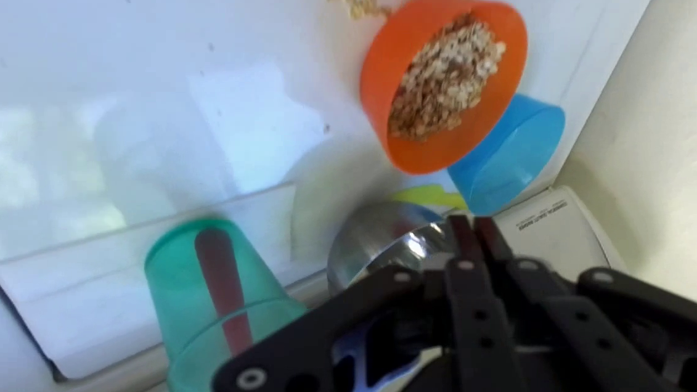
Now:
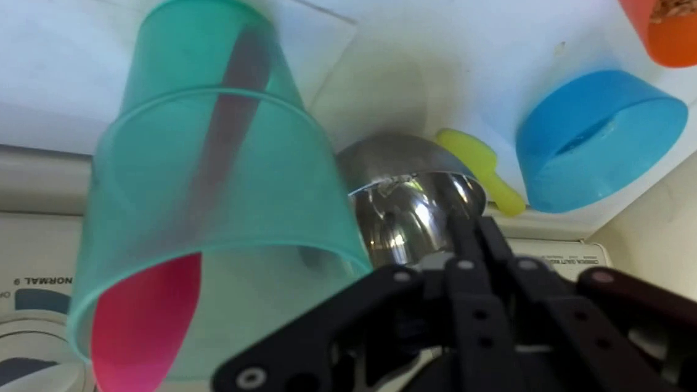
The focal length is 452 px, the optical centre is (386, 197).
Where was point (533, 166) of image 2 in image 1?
[465, 193]
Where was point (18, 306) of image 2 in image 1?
out of view
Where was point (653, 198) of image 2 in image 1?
[594, 127]
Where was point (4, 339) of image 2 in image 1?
out of view
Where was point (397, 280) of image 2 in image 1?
on the gripper
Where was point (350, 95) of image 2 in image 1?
[312, 219]
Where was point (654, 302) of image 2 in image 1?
on the gripper
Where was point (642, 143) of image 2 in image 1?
[542, 132]
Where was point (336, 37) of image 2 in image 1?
[284, 199]
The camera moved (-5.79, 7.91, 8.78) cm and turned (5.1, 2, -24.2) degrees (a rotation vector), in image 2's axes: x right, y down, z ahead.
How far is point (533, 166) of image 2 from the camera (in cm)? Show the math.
Match in image 1: (465, 193)
Lens distortion: small
Without the rotation = (465, 193) rotated by (-5.1, -2, 24.2) degrees = (436, 262)
Shift in x = 436 - 533 = -97 px
Pixels from centre = 436 - 386 = 50 px
Depth = (focal length * move right - pixels from centre * move ahead) / shift = (452 * (-5.79) - 50 * 8.78) / (-97) = (-2617.08 - 439) / (-97) = -3056.08 / (-97) = 31.5 cm
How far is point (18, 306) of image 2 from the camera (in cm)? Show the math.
Match in image 1: out of view, so can't triangulate
Depth by eye ≈ 22.1 cm
